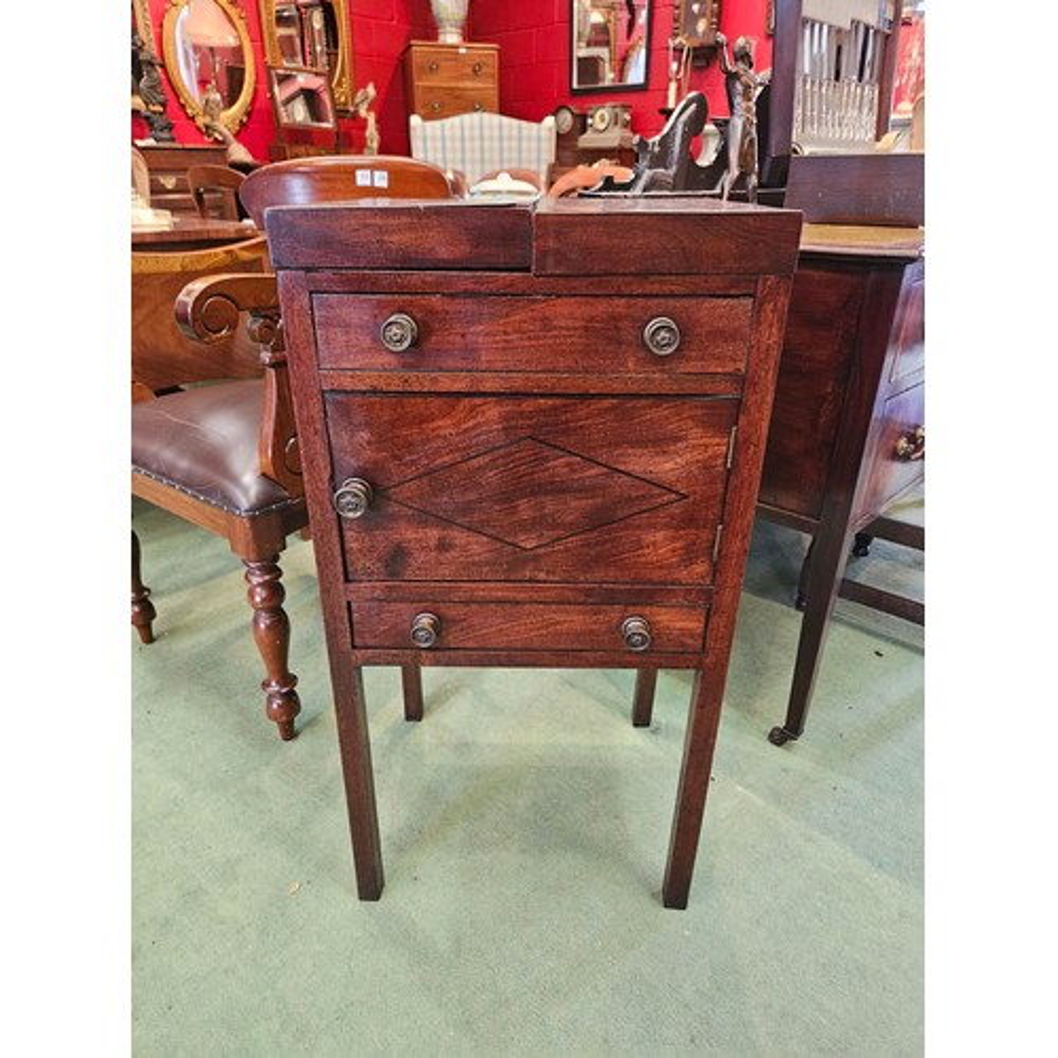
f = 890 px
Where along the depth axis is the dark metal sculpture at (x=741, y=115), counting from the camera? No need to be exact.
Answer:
132 cm
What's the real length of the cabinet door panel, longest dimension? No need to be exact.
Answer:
39 cm
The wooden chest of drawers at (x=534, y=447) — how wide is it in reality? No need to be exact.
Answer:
45 cm
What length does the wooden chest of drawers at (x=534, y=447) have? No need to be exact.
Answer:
70 cm
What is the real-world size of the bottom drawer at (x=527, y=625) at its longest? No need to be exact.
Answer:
38 cm
